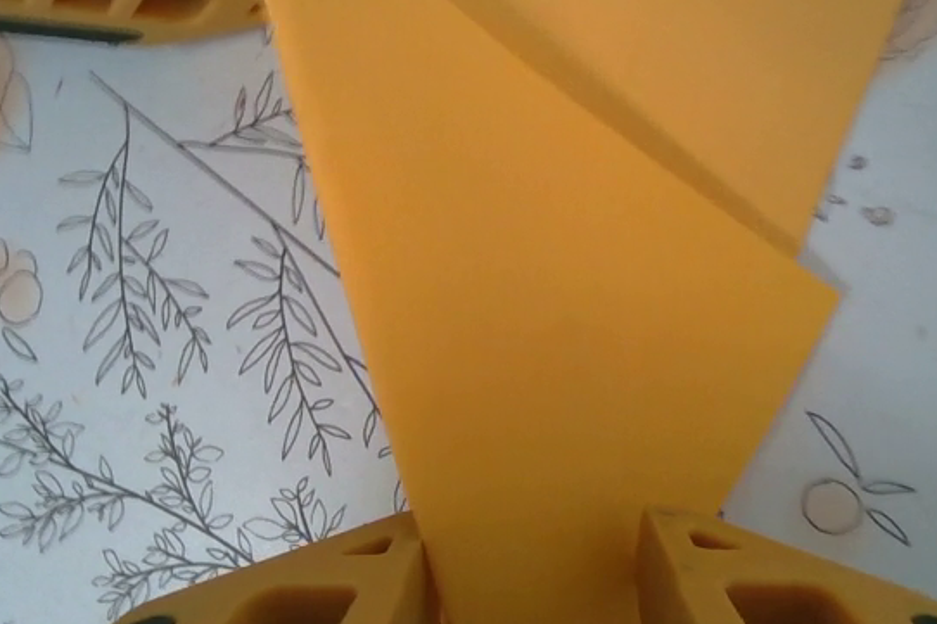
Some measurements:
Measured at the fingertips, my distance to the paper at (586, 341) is 2.9 centimetres.
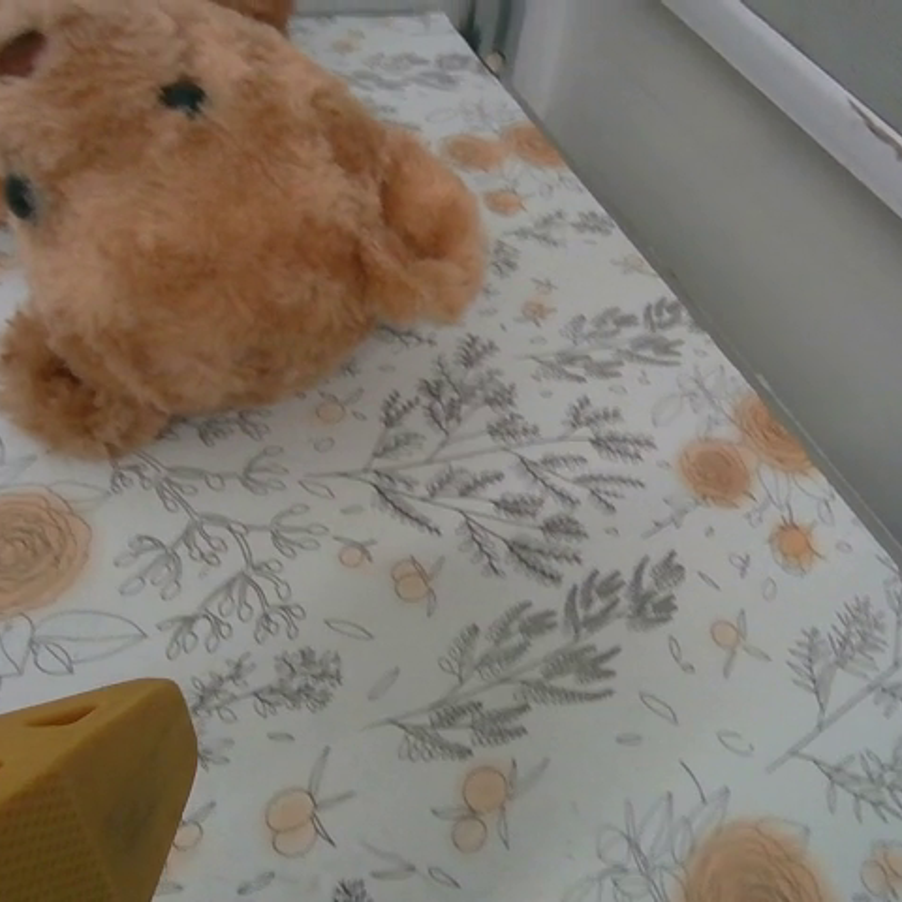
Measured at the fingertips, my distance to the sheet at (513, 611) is 13.2 centimetres.
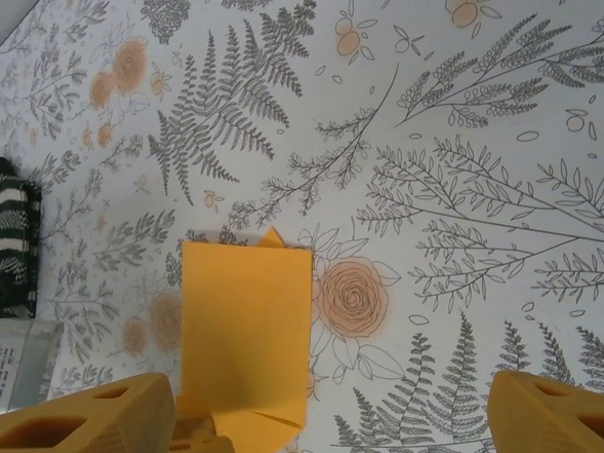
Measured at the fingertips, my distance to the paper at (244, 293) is 15.2 centimetres.
